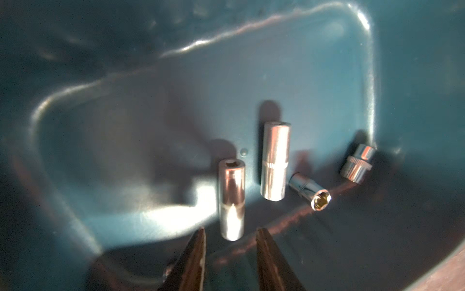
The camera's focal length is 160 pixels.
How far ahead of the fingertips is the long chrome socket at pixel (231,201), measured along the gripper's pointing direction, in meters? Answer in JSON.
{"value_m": 0.013}
